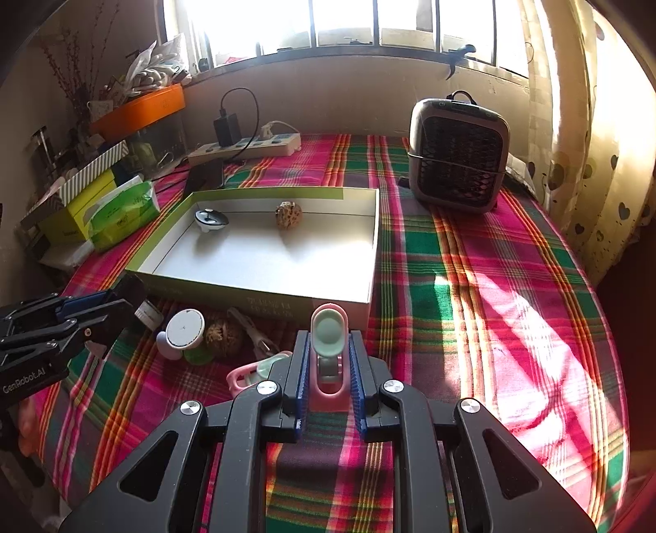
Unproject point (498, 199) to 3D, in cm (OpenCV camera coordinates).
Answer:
(26.0, -11.5, 30.5)

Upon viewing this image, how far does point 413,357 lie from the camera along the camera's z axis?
16.4cm

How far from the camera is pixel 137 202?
0.30 metres

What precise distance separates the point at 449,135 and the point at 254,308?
0.26m

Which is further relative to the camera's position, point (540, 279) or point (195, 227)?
point (195, 227)

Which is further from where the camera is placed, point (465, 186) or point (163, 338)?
point (465, 186)

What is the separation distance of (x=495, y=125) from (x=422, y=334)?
22.8 cm

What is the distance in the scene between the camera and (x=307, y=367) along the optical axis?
0.313 ft

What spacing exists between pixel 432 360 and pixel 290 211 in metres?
0.19

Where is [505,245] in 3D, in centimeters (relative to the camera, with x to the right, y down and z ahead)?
(20.5, -3.4, 23.5)

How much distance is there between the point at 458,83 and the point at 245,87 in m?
0.50

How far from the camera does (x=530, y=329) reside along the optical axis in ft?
0.54

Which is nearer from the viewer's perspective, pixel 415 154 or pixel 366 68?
pixel 415 154

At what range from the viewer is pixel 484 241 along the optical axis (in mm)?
241

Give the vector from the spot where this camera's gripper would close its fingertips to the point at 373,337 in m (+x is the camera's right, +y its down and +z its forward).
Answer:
(0.033, 0.009, 0.049)

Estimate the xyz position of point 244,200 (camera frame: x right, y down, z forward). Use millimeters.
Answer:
(-100, -92, 288)

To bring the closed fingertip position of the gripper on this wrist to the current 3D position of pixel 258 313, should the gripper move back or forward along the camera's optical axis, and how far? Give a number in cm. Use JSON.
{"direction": "forward", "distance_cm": 5.9}

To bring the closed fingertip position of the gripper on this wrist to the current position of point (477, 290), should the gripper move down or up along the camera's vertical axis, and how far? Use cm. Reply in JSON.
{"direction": "up", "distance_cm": 2.3}

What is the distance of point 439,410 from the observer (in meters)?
0.07

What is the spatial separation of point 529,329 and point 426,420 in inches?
7.04

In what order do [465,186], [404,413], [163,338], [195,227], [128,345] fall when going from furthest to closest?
[195,227] → [465,186] → [128,345] → [163,338] → [404,413]

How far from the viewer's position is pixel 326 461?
0.12 metres

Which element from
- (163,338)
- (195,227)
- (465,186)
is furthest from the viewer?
(195,227)

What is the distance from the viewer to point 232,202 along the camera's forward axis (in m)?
0.29

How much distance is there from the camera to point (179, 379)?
0.16 metres

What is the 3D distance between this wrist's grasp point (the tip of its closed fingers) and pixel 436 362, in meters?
0.09

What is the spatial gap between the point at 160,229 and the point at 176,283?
10.7 cm
